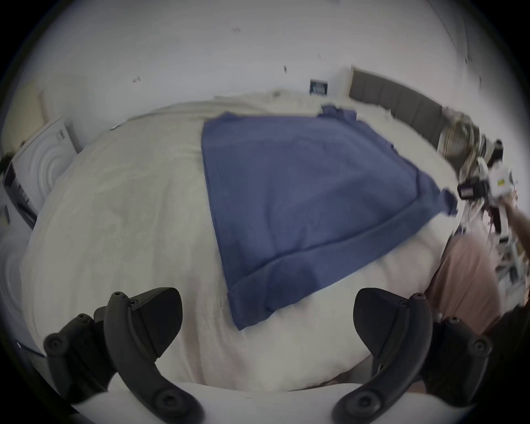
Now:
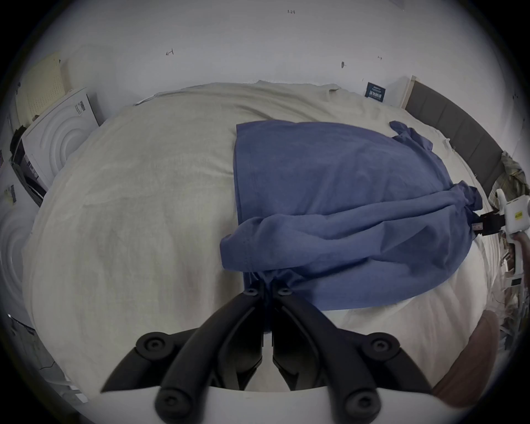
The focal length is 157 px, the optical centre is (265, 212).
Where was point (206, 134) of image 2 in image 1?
[183, 137]
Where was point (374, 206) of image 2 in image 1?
[291, 153]
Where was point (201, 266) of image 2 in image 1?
[192, 192]
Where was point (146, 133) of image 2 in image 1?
[136, 145]
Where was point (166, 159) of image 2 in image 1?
[159, 154]
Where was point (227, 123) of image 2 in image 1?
[196, 129]
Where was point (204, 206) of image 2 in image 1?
[190, 169]
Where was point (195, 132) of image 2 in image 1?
[174, 137]
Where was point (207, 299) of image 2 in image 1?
[197, 205]
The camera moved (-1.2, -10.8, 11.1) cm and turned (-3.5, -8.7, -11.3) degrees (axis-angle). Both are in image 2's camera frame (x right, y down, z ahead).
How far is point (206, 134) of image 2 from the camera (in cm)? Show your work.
Match in image 1: (183, 137)
Lens distortion: too large to triangulate
Depth by eye ≈ 23.6 cm
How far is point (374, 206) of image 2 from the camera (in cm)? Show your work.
Match in image 1: (291, 153)
Lens distortion: too large to triangulate
Depth by eye ≈ 15.6 cm
